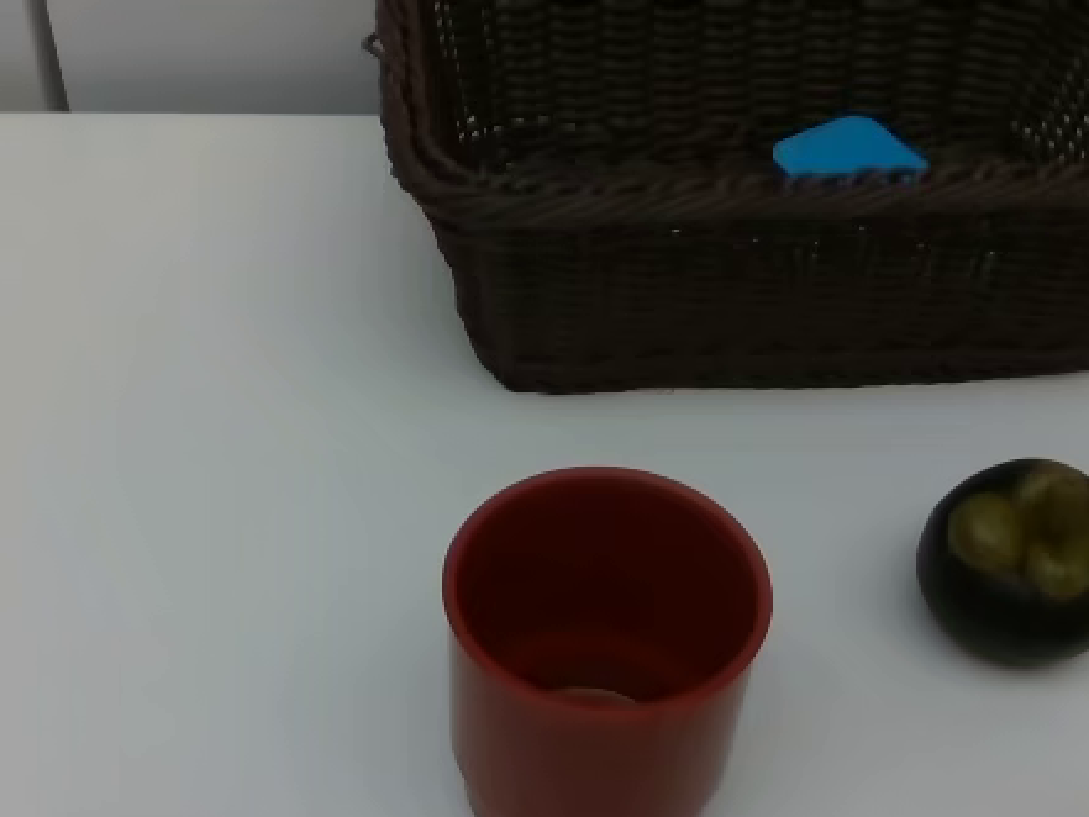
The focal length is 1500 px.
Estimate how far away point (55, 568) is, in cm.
50.3
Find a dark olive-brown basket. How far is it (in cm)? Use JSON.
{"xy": [796, 297], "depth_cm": 51.9}
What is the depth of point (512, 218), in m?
0.468
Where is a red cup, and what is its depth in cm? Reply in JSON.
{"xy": [606, 667], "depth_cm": 46.1}
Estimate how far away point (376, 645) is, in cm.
48.6
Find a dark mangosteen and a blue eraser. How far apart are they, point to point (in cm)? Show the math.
Dark mangosteen: pixel (1030, 564), depth: about 45.2 cm
Blue eraser: pixel (848, 149), depth: about 60.4 cm
Offset across the image: about 16.9 cm
Depth offset = 60.4 - 45.2 = 15.2 cm
Total distance = sqrt(offset across the image^2 + depth offset^2) = sqrt(16.9^2 + 15.2^2) = 22.7 cm
